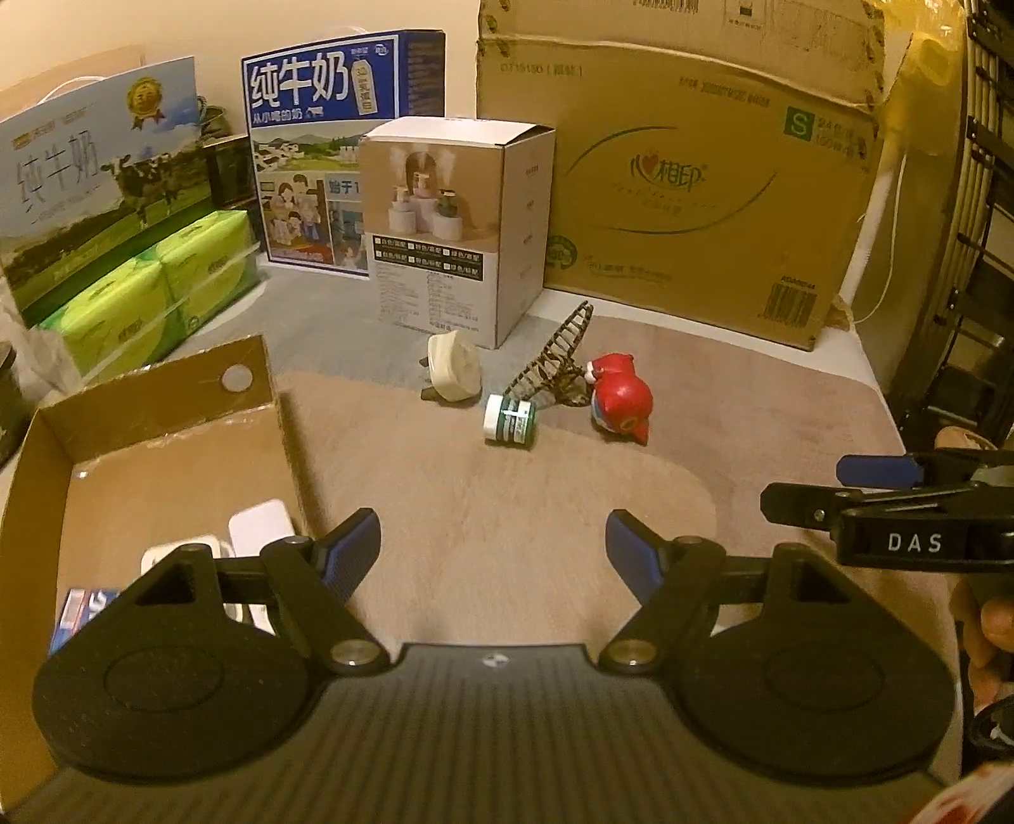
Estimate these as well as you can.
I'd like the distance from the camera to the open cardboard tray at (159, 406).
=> That's 30 centimetres.
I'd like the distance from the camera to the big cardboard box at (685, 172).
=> That's 38 centimetres.
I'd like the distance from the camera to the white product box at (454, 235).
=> That's 36 centimetres.
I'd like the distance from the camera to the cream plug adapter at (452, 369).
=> That's 34 centimetres.
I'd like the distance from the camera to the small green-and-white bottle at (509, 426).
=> That's 32 centimetres.
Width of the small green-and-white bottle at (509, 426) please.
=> I'd say 3 centimetres.
